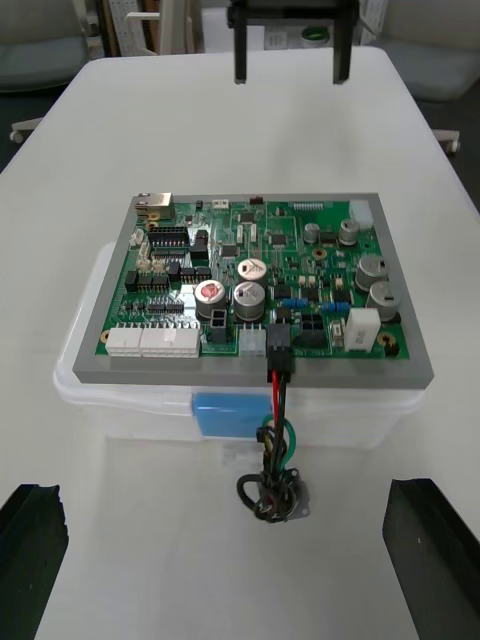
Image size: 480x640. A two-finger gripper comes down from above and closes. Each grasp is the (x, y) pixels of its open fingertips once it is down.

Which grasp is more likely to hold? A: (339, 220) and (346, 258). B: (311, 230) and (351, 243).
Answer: A

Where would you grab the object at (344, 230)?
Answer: [[289, 222], [376, 252]]

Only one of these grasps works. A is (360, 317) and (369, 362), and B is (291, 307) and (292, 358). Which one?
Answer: A

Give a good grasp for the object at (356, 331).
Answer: [[333, 308], [334, 361]]

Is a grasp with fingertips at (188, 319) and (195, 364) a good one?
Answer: No

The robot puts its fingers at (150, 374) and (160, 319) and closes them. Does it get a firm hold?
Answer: Yes

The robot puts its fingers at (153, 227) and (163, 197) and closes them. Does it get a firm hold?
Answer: Yes

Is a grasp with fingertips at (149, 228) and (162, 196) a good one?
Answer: Yes

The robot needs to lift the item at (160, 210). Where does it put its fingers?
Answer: [[119, 207], [192, 218]]

